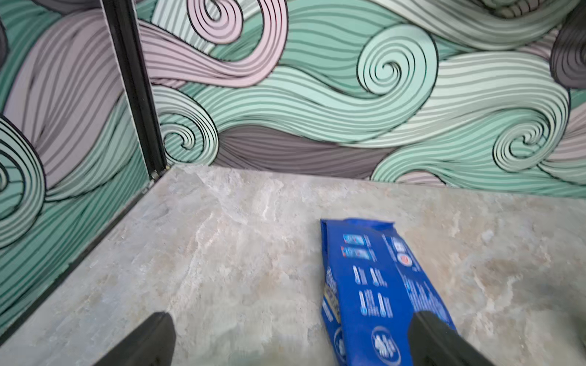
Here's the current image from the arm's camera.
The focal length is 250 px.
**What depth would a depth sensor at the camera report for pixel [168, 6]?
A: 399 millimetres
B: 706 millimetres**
A

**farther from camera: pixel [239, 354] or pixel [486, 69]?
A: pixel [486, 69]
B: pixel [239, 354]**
A

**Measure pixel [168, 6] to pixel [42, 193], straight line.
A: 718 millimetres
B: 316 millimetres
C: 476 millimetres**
B

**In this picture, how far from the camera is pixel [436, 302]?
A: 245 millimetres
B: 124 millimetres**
A

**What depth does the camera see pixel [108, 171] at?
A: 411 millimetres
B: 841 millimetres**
A

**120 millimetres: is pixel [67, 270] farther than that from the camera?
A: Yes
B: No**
A

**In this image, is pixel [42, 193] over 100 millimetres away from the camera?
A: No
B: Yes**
B

